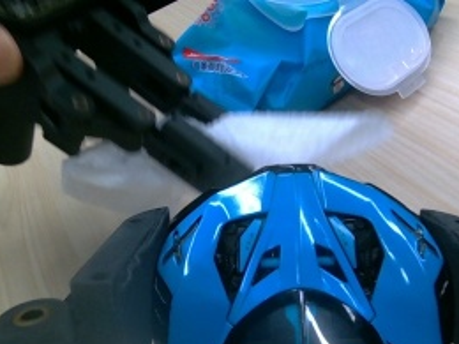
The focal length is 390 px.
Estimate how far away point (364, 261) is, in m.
0.074
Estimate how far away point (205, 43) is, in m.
0.275
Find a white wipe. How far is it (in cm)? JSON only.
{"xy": [299, 136], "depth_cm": 16.6}
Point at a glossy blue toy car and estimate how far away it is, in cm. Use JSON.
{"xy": [302, 283], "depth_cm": 7.0}
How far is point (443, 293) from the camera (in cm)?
7.6
